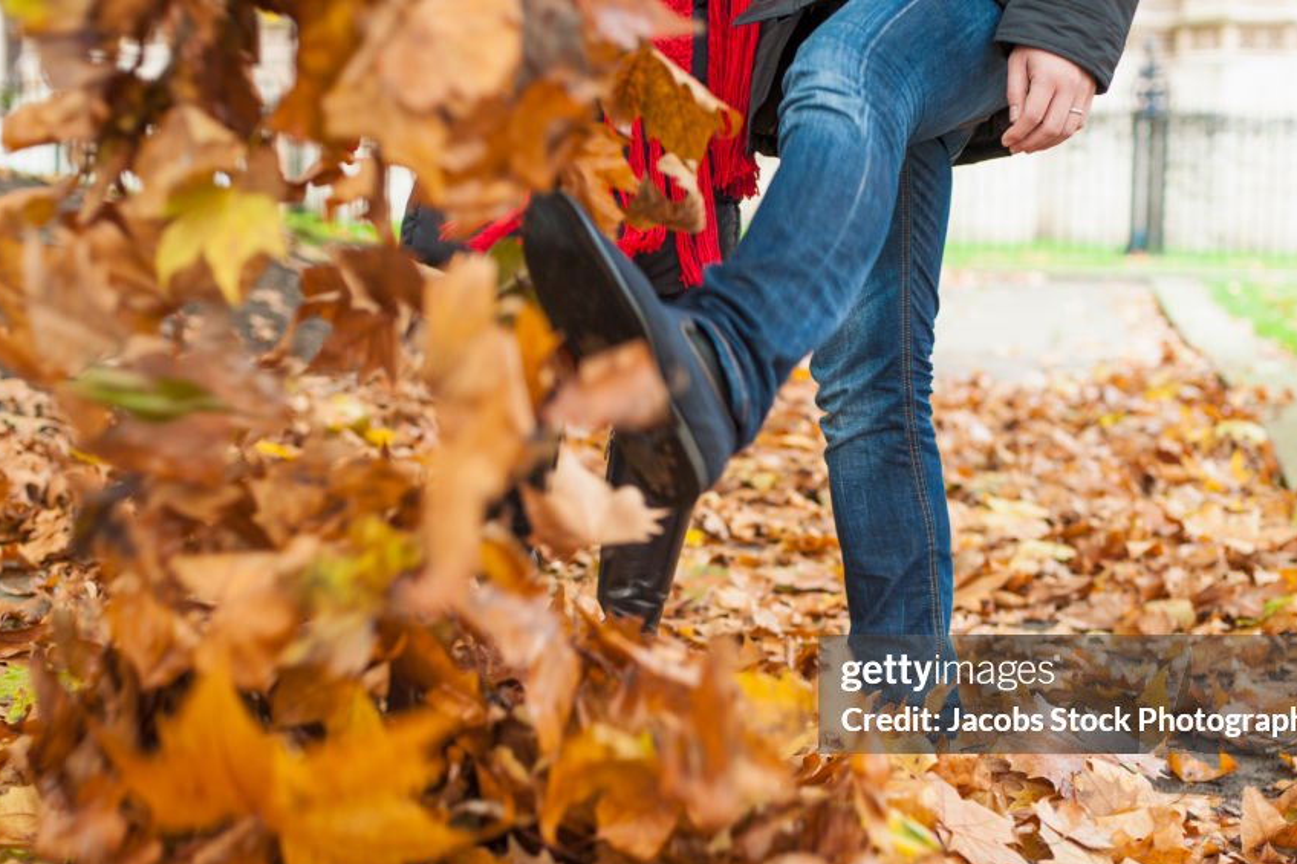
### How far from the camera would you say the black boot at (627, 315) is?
157.1 centimeters

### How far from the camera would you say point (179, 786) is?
143.1 centimeters

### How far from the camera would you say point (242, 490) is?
149.7 centimeters

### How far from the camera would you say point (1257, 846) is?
196.4 centimeters

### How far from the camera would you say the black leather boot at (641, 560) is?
210.9 centimeters

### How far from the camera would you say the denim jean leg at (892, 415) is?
217.8 centimeters

